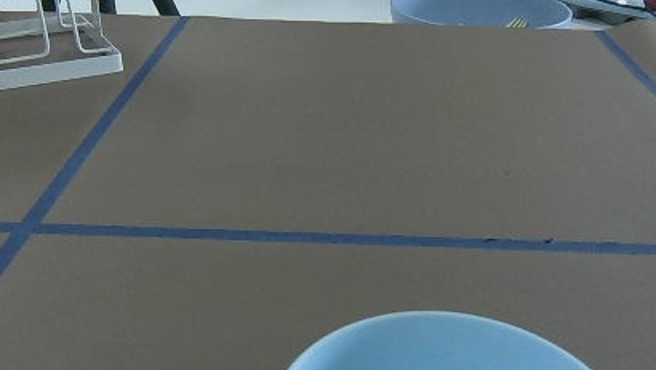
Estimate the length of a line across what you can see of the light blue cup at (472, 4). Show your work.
True size: about 19.5 cm
Endpoints: (391, 2), (568, 8)
Size in pixels = sqrt((568 - 391)^2 + (8 - 2)^2) = 177 px
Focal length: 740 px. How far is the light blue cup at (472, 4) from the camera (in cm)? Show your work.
Distance from the camera = focal length * true size / size in pixels = 740 * 19.5 / 177 = 81.5 cm
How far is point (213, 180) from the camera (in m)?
0.429
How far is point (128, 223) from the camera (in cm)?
38.6
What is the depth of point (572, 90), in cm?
57.4
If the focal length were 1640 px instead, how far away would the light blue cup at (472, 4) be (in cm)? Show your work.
Distance from the camera = focal length * true size / size in pixels = 1640 * 19.5 / 177 = 180.7 cm
